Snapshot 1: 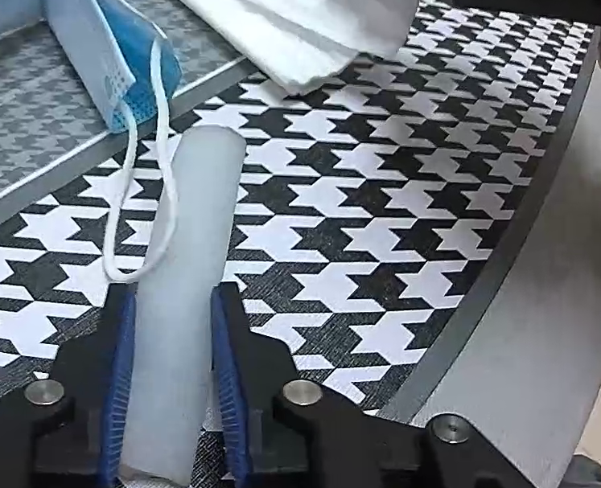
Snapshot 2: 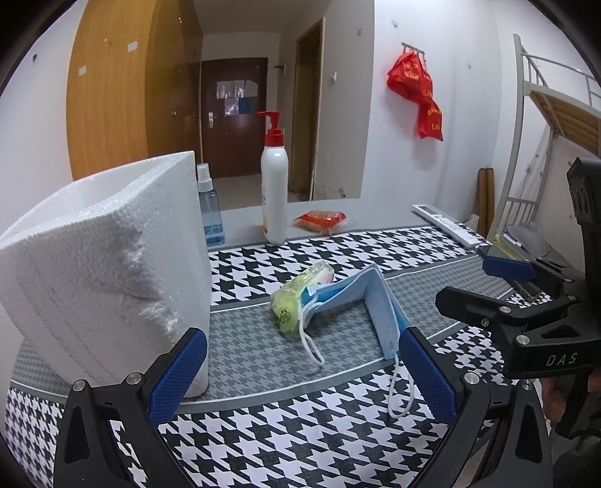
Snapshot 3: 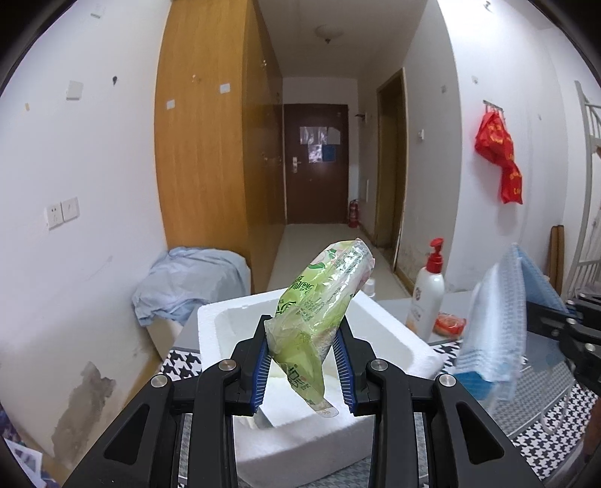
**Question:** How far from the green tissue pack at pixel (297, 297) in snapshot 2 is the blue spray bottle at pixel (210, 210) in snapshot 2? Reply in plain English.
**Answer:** They're about 207 mm apart.

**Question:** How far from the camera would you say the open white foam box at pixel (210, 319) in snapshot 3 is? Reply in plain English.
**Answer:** About 215 mm from the camera.

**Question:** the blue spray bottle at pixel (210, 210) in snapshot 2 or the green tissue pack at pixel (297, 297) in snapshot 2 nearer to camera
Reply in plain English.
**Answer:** The green tissue pack is closer to the camera.

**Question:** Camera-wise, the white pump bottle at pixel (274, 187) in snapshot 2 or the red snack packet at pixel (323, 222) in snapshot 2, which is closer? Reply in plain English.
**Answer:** The white pump bottle is closest.

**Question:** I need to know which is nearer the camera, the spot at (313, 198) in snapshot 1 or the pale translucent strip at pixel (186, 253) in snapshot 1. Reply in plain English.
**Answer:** The pale translucent strip at pixel (186, 253) in snapshot 1 sits closer.

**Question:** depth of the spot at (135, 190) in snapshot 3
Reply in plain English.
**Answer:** Maybe 991 mm.

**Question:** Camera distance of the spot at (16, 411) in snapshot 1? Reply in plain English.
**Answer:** Its depth is about 68 mm.

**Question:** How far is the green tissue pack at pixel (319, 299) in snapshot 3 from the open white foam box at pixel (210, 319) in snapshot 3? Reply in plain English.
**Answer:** It comes to 155 mm.

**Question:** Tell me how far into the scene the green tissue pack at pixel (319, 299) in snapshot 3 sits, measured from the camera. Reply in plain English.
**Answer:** It's roughly 104 mm from the lens.

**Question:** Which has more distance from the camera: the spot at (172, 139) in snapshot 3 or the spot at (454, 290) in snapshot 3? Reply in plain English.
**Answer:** I think the spot at (454, 290) in snapshot 3.

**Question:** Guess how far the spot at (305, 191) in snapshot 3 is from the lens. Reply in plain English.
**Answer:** I'd estimate 3692 mm.

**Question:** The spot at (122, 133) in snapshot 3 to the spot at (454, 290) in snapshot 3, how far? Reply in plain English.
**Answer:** Approximately 2271 mm.

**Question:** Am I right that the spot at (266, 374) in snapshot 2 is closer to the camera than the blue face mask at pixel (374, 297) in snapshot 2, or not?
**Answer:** yes

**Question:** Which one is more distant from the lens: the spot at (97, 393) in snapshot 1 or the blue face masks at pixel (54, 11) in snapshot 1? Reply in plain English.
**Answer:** Looks like the blue face masks at pixel (54, 11) in snapshot 1.

